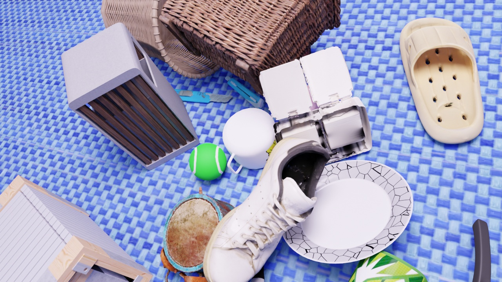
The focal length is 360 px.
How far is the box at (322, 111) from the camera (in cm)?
55.7
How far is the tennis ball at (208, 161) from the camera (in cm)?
62.8
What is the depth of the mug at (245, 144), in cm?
62.0
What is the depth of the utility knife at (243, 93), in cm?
71.5
